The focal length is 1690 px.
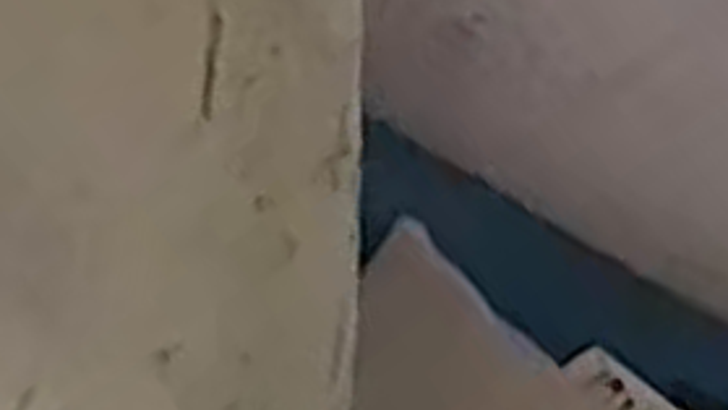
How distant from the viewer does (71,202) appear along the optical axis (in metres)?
0.647

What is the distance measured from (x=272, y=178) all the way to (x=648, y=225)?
1.132ft

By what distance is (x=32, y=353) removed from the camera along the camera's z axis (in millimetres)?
623

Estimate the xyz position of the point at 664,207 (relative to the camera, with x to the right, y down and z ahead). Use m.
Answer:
(0.166, 0.001, 0.952)

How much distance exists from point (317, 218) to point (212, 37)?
8.5cm

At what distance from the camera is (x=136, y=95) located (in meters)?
0.667

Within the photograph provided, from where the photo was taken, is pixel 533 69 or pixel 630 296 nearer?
pixel 533 69

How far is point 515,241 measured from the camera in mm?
966

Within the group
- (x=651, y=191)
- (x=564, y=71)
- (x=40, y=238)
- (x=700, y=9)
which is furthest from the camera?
(x=651, y=191)

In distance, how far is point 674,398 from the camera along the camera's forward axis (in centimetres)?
95.9

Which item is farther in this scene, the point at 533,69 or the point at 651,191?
the point at 651,191

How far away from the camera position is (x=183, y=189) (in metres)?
0.671

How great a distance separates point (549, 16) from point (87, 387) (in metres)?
0.287

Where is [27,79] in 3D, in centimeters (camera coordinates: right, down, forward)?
(-13.0, -4.8, 64.2)

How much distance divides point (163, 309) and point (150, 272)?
16 millimetres

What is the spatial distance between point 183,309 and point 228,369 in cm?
3.0

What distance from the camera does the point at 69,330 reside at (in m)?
0.633

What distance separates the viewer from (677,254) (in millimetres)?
958

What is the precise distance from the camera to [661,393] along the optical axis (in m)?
0.961

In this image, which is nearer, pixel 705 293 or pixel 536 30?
pixel 536 30

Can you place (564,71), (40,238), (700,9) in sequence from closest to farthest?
(40,238), (700,9), (564,71)

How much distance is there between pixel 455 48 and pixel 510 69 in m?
0.030

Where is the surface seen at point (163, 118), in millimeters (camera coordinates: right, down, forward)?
(-80, -34, 671)
